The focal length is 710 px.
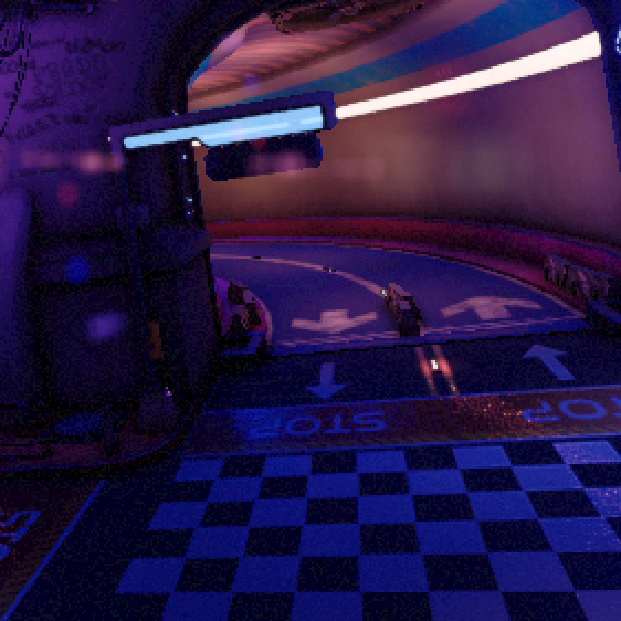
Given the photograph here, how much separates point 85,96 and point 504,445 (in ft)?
42.0

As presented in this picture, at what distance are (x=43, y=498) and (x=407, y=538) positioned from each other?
723cm

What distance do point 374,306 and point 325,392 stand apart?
9.22 m

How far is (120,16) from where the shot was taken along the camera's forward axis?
17.2 m

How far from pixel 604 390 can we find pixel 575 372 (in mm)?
1293

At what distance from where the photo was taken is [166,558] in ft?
40.4

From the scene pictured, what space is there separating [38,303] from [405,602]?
40.0 feet

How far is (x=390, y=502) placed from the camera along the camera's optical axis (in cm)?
1357

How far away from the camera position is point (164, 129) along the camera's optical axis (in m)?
15.8

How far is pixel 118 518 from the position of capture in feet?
44.9

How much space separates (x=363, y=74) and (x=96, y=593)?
34.7 m

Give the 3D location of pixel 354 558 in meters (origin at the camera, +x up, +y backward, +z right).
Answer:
(-3.57, -12.02, 0.50)

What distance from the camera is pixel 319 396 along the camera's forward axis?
18992 millimetres

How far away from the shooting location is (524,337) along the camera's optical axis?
2214cm

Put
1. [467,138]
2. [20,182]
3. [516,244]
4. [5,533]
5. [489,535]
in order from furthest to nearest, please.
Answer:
[467,138]
[516,244]
[20,182]
[5,533]
[489,535]

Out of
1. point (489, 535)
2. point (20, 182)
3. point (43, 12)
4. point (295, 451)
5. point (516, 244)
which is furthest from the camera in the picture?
point (516, 244)

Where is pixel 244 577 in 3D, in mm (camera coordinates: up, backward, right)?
(-3871, -11679, -1136)

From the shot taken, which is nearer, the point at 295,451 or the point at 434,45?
the point at 295,451

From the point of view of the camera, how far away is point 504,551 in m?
12.0

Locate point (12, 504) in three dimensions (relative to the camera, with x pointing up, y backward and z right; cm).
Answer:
(-386, -1453, -611)

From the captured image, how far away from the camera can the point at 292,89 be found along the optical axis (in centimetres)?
4583

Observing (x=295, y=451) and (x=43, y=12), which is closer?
(x=295, y=451)

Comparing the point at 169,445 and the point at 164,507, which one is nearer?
the point at 164,507
